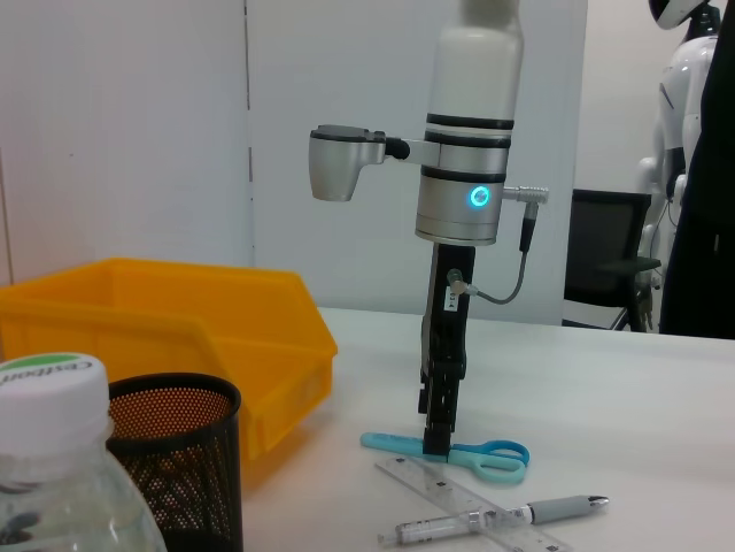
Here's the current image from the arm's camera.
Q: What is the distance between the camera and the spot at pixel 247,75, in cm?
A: 85.9
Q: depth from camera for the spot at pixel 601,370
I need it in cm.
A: 67.5
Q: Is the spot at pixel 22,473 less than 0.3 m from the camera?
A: yes
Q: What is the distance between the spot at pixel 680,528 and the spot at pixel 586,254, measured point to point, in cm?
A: 144.5
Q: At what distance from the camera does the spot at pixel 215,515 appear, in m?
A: 0.342
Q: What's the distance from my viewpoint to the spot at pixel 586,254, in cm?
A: 179.9
